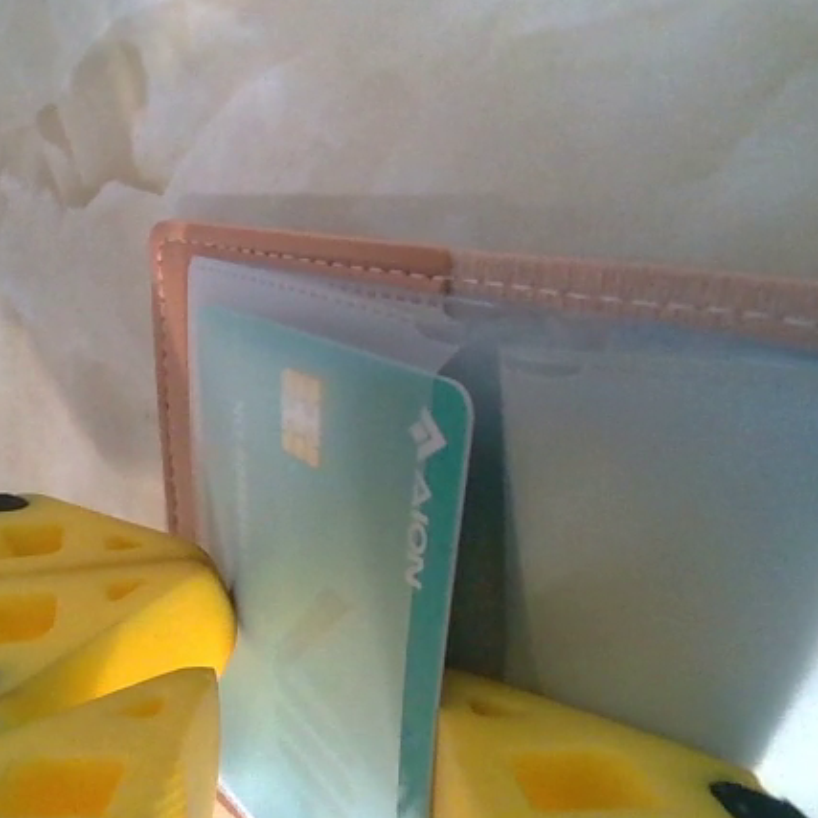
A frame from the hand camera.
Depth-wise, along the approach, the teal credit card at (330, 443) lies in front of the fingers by 0.3 inches.
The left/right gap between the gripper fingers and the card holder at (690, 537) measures 1.3 inches to the right.
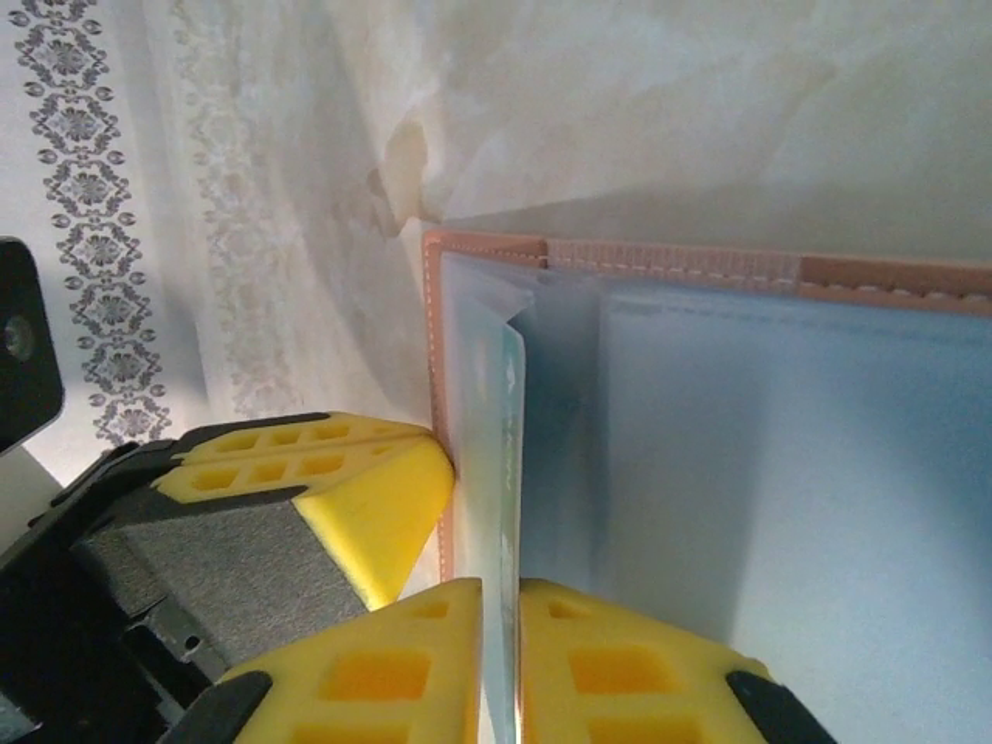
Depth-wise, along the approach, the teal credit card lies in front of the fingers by 1.9 inches.
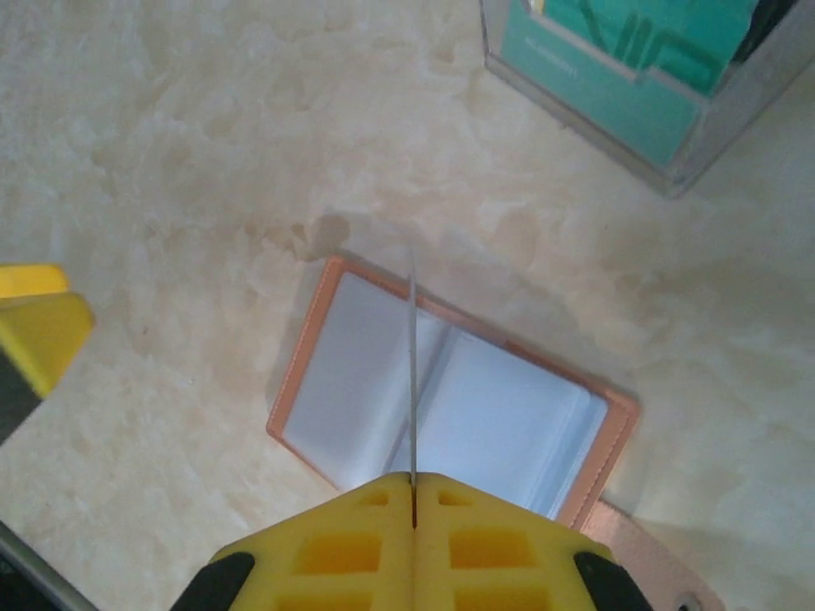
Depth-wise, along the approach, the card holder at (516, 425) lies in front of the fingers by 3.7 inches.
